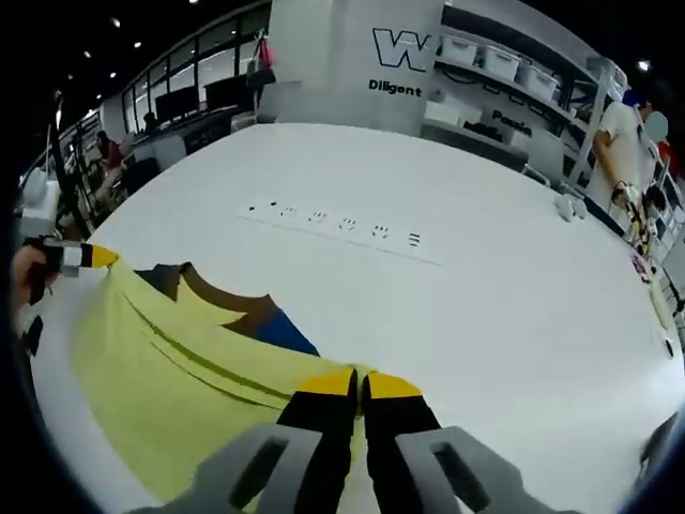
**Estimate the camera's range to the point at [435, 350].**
Roughly 17.3cm.

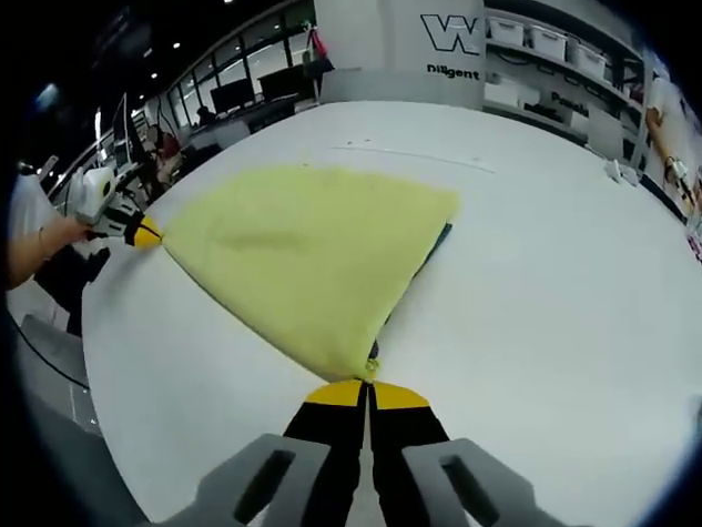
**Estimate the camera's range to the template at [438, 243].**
Roughly 19.4cm.

